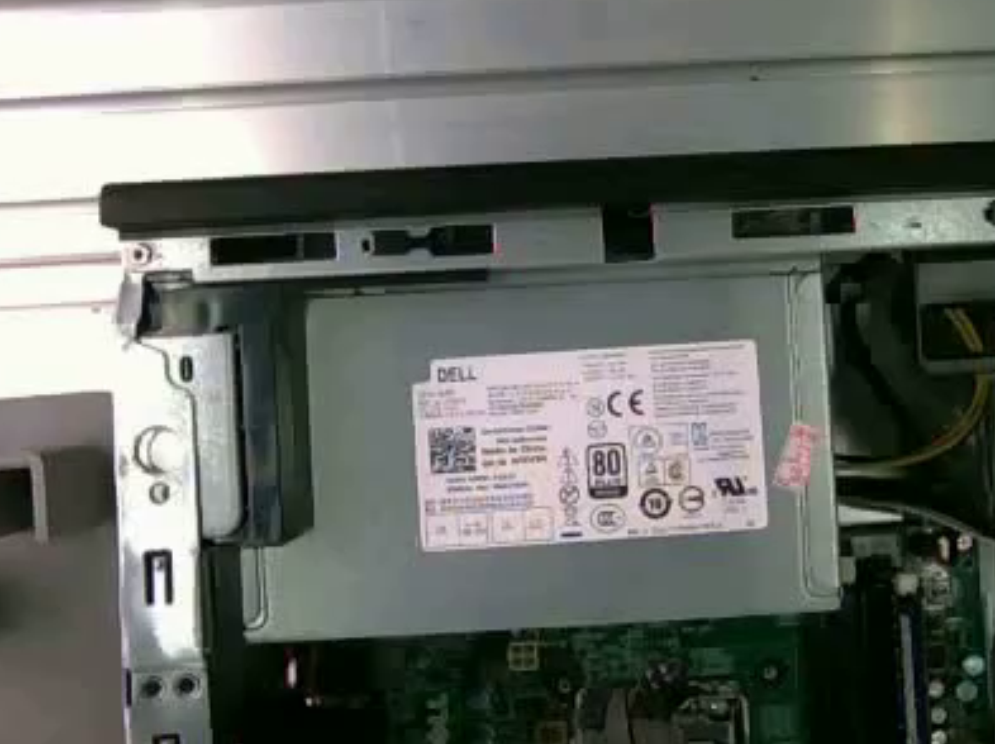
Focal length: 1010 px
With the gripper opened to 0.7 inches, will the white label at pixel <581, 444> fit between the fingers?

no

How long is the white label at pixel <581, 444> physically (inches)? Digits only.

3.0

